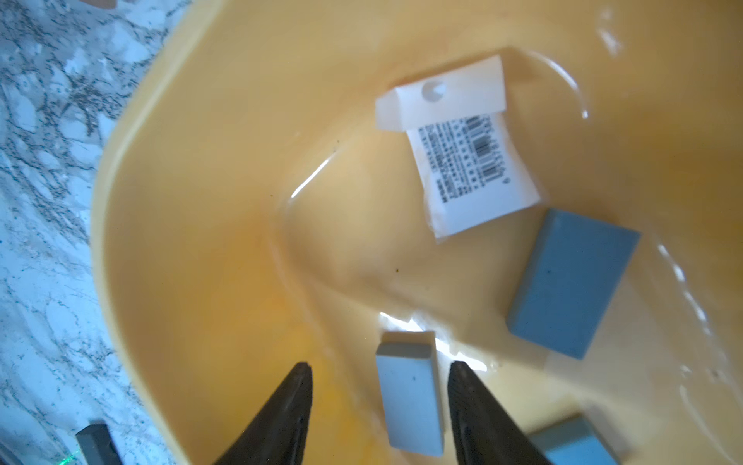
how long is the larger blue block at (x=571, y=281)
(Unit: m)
I make the larger blue block at (x=571, y=281) about 0.043 m.

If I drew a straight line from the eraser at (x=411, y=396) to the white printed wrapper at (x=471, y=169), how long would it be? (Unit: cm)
Roughly 9.0 cm.

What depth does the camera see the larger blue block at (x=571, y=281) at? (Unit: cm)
8.5 cm or so.

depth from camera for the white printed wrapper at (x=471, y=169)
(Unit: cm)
It's 8.7 cm away.

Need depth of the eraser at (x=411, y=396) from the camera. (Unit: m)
About 0.111 m.

